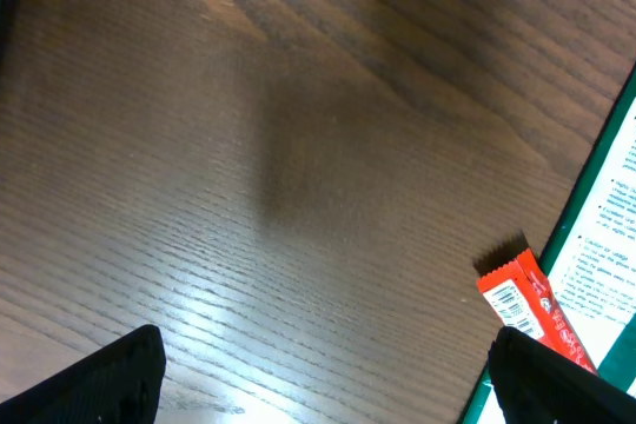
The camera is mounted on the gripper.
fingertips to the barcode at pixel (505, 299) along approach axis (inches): 3.3
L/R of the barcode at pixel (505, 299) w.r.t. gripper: right
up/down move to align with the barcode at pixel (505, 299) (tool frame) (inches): down by 2.0
